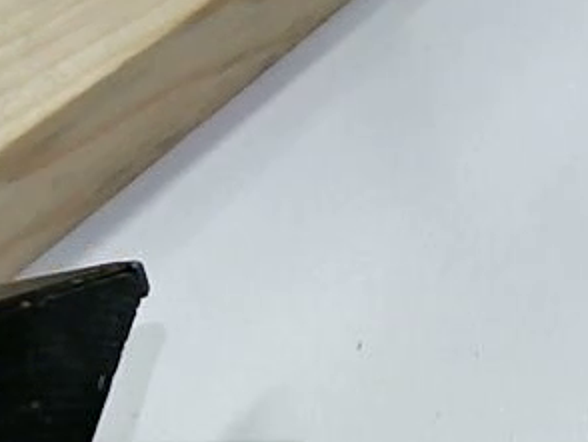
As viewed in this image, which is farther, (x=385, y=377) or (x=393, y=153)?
(x=393, y=153)

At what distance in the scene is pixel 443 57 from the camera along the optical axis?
0.542 ft

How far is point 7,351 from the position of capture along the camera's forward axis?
0.077m

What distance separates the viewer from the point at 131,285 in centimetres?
10.1

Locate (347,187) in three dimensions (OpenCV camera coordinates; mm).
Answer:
(13, -8, 146)

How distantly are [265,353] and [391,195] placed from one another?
46 millimetres

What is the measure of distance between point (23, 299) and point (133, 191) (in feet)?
0.254

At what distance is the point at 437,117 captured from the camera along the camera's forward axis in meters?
0.154

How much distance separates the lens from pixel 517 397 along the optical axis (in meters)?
0.110

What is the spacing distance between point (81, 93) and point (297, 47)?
0.063m

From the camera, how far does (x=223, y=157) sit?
158mm

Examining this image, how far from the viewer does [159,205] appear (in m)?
0.153

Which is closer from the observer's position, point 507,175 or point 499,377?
point 499,377

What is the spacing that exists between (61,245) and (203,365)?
4.6 centimetres

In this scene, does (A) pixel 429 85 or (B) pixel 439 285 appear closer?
(B) pixel 439 285

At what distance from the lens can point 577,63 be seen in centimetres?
15.6

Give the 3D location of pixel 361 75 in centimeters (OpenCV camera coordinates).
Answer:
(1.8, -4.0, 16.7)

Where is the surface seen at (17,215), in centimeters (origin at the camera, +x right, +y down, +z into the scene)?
(-5.5, -0.1, 14.0)

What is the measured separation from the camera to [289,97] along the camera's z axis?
0.166 metres

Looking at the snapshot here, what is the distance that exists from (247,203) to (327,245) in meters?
0.023
